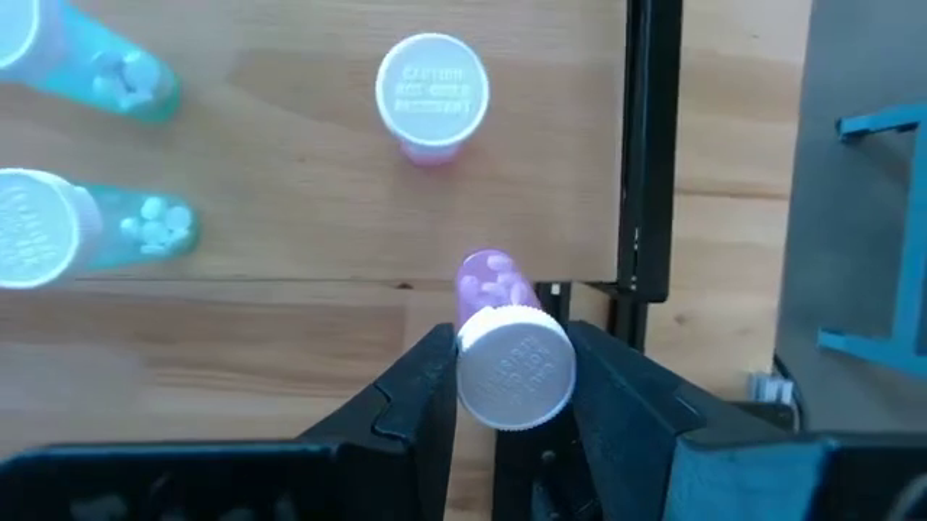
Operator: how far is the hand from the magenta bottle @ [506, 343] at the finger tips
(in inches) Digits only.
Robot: 0.6
